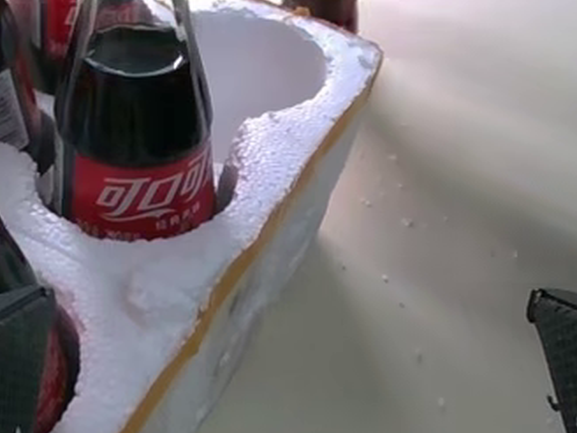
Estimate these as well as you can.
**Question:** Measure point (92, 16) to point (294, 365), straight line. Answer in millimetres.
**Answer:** 163

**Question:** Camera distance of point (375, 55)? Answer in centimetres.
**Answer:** 28.3

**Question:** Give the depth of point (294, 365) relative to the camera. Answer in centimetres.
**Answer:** 28.5

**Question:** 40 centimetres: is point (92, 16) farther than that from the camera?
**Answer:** no

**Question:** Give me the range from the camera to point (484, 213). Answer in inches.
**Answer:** 14.9

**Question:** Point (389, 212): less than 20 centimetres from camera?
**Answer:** no

